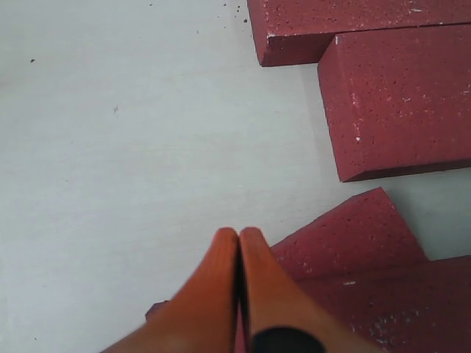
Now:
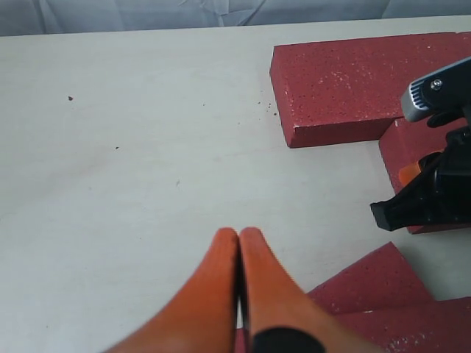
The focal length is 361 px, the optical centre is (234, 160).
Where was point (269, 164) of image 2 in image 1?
[235, 87]
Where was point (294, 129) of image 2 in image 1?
[268, 39]
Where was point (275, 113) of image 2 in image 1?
[246, 20]
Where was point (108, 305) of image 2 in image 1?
[27, 263]
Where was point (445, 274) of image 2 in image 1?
[437, 221]
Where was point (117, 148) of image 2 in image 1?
[32, 61]
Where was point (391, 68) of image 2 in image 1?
out of view
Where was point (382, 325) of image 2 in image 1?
[366, 299]
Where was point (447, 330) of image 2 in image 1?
[446, 303]
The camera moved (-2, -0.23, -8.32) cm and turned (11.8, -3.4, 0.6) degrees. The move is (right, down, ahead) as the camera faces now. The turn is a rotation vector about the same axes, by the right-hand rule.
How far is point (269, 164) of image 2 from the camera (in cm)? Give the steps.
Same point in image 1: (235, 87)
Lens distortion: small
With the camera's turn undone = (235, 87) rotated by (-11.8, 3.4, -0.6) degrees = (256, 162)
Parallax in x = 256 − 269 = -13 px
Pixels from centre = 256 − 234 = 22 px
Depth = (focal length × move right − pixels from centre × move ahead) ÷ parallax = (361 × (-2) − 22 × (-8.32)) ÷ (-13) = (-722 − (-183.04)) ÷ (-13) = -538.96 ÷ (-13) = 41.5 cm
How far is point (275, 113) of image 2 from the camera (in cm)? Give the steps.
Same point in image 1: (246, 20)
Lens distortion: small
With the camera's turn undone = (246, 20) rotated by (-11.8, 3.4, -0.6) degrees = (265, 100)
Parallax in y = 100 − 113 = -13 px
Pixels from centre = 100 − 160 = -60 px
Depth = (focal length × move down − pixels from centre × move ahead) ÷ parallax = (361 × (-0.23) − (-60) × (-8.32)) ÷ (-13) = (-83.03 − 499.2) ÷ (-13) = -582.23 ÷ (-13) = 44.8 cm
